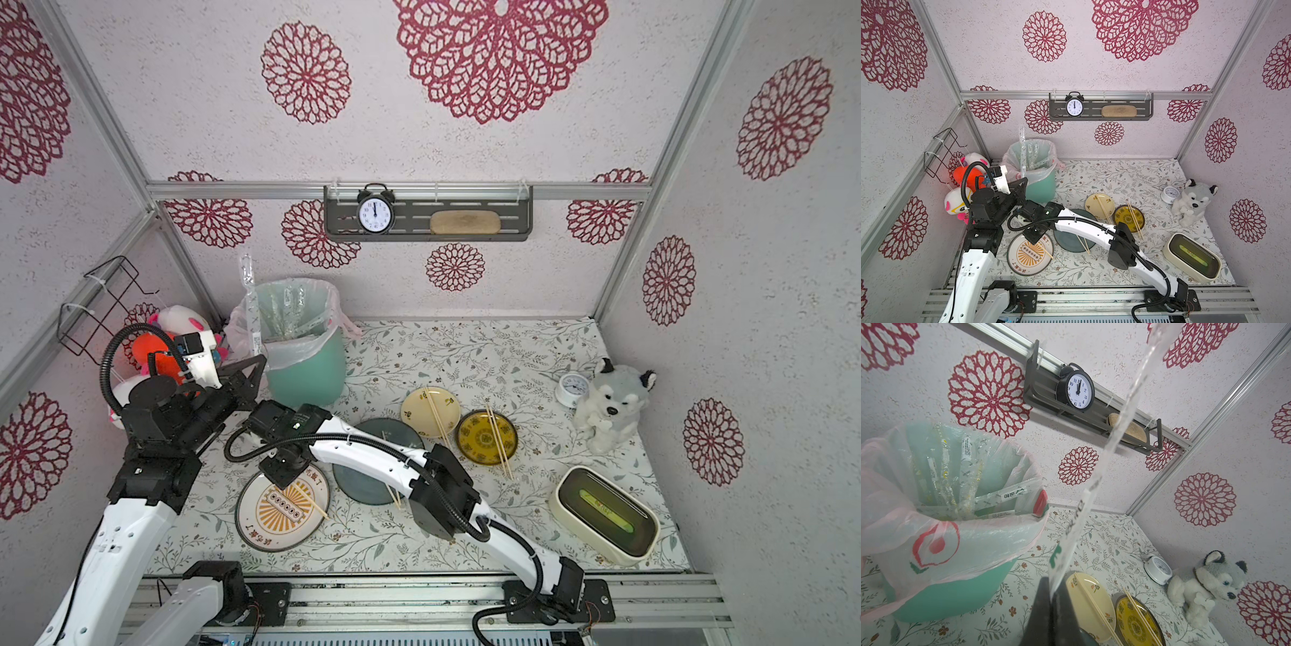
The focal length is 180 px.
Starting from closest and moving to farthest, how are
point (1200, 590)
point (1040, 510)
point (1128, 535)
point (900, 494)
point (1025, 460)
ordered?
1. point (900, 494)
2. point (1040, 510)
3. point (1025, 460)
4. point (1200, 590)
5. point (1128, 535)

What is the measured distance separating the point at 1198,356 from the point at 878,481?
816 millimetres

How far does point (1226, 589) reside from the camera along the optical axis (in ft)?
1.898

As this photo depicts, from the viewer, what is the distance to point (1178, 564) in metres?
0.846

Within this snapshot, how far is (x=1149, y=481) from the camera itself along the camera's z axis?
3.078 ft

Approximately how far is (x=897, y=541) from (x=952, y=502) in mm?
105

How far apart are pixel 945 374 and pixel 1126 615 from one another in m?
0.724

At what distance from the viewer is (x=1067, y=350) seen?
441 mm

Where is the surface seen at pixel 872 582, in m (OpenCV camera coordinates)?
(-0.360, 0.164, 0.282)

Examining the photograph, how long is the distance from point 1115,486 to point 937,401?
0.715 metres

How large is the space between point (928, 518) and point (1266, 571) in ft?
3.011

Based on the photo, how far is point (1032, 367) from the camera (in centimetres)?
37.0

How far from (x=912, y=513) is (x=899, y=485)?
10.8cm

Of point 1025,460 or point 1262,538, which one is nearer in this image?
point 1025,460

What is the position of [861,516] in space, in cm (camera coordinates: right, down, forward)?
(-17.4, 2.4, 12.7)

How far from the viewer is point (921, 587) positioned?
166mm

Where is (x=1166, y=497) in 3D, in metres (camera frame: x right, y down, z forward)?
(0.426, 0.059, 0.918)

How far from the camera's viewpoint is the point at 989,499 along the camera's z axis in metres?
0.275

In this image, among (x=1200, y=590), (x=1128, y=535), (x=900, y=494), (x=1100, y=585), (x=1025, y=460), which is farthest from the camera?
(x=1128, y=535)

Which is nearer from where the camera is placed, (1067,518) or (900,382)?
(900,382)

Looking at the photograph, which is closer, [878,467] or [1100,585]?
[878,467]

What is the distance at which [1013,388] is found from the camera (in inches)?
17.51

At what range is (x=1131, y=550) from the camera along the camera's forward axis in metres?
0.754
